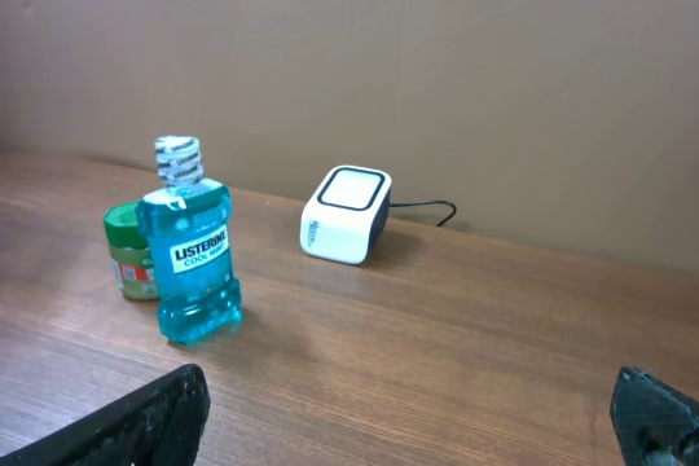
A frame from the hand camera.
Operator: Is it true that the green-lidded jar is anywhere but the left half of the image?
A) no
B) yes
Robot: A
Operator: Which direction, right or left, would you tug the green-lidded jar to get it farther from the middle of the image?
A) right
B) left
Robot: B
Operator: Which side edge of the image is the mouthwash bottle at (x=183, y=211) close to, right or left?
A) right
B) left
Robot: B
